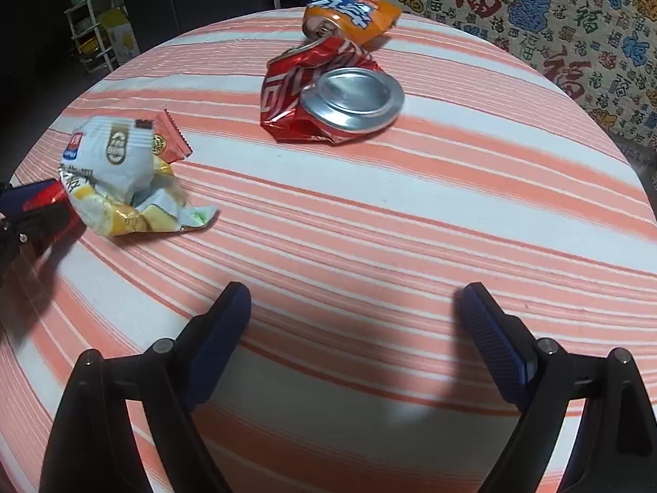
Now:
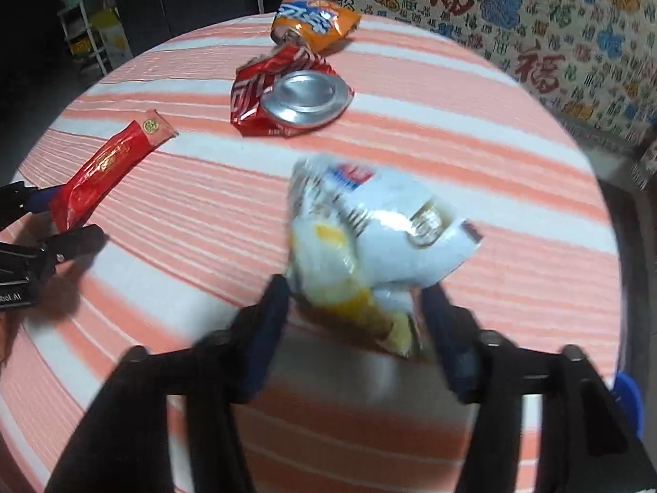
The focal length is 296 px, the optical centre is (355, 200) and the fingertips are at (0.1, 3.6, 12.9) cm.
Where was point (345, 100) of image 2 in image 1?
[401, 102]
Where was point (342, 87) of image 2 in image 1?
[397, 88]
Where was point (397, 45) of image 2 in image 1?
[439, 45]
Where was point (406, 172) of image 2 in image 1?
[475, 190]
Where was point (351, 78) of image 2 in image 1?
[398, 78]
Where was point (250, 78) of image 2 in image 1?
[286, 72]
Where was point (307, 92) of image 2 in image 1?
[357, 90]
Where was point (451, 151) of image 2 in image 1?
[515, 165]
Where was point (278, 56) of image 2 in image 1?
[320, 47]
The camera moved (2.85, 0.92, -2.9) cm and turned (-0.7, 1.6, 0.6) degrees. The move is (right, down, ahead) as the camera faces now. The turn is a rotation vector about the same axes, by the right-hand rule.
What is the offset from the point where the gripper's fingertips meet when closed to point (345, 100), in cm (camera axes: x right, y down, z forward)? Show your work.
In image 1: (401, 102)
Lens distortion: small
Without the rotation = (401, 102) rotated by (0.7, -1.6, -0.6) degrees = (392, 98)
Parallax in x = 392 - 345 = 47 px
Pixels from centre = 392 - 355 = 37 px
Depth = (focal length · move right - pixels from centre · move ahead) / parallax = (296 · 2.85 - 37 · (-2.9)) / 47 = (843.6 - (-107.3)) / 47 = 950.9 / 47 = 20.2 cm
Right of the camera ≈ -0.7 cm
Down from the camera ≈ -7.1 cm
Offset = (right, down, depth) - fingertips = (-0.7, -7.1, 20.2) - (0.1, 3.6, 12.9) = (-0.8, -10.7, 7.3) cm
If I closed now, would that point be between the fingertips? no
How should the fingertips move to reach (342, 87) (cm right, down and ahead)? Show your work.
In image 1: (397, 88)
Lens distortion: small
Without the rotation = (397, 88) rotated by (0.7, -1.6, -0.6) degrees = (388, 84)
Parallax in x = 388 - 342 = 46 px
Pixels from centre = 388 - 355 = 33 px
Depth = (focal length · move right - pixels from centre · move ahead) / parallax = (296 · 2.85 - 33 · (-2.9)) / 46 = (843.6 - (-95.7)) / 46 = 939.3 / 46 = 20.4 cm
Right of the camera ≈ -0.9 cm
Down from the camera ≈ -8.2 cm
Offset = (right, down, depth) - fingertips = (-0.9, -8.2, 20.4) - (0.1, 3.6, 12.9) = (-1.0, -11.8, 7.5) cm
If I closed now, would that point be between the fingertips? no
